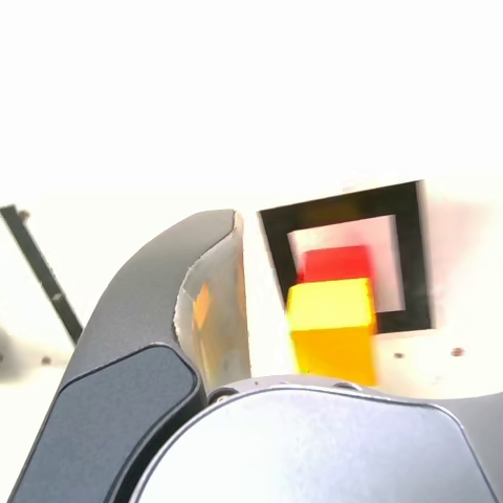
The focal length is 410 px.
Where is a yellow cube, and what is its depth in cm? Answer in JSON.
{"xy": [331, 313], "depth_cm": 20.3}
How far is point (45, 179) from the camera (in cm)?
28.1
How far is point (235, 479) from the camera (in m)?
0.05
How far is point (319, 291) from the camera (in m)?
0.22
